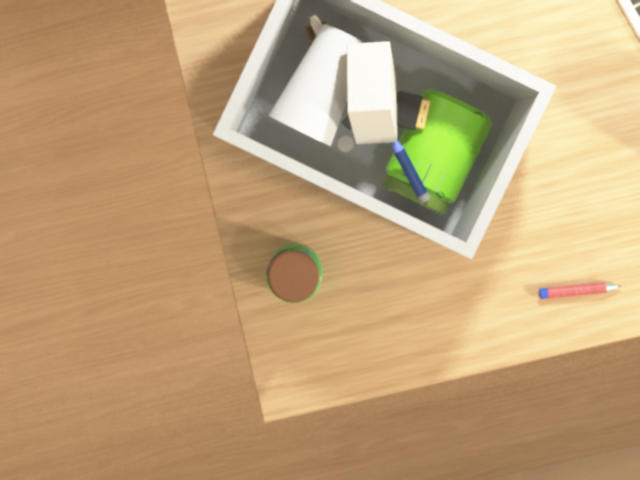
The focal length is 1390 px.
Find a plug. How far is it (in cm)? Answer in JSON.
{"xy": [411, 110], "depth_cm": 152.4}
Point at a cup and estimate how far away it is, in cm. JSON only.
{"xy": [318, 87], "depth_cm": 146.7}
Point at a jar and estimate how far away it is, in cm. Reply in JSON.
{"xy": [294, 273], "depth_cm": 150.9}
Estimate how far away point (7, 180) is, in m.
2.547
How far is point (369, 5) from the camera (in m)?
1.436
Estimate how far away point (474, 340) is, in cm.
162.5
